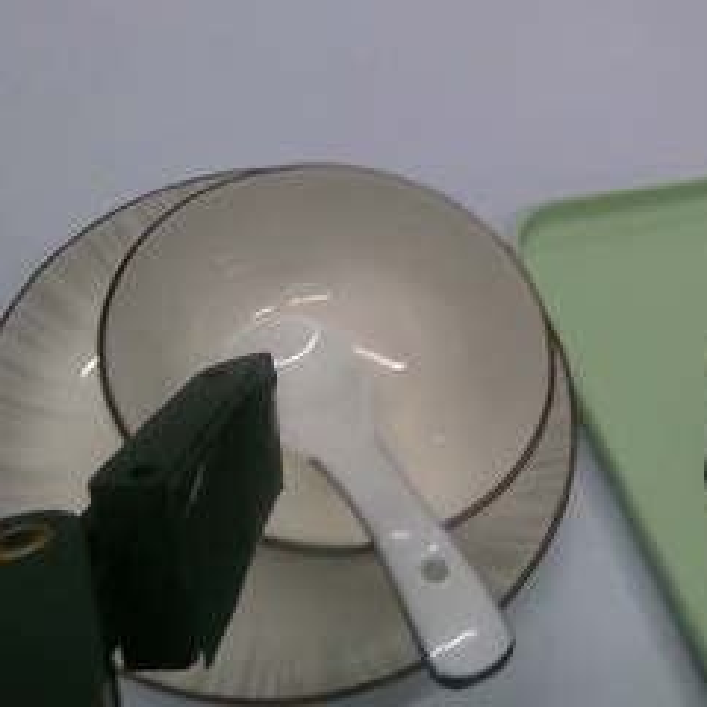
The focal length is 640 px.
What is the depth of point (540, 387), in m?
0.168
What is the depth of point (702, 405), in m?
0.258
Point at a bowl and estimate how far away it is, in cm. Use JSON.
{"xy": [434, 293], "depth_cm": 20.0}
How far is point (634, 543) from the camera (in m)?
0.225
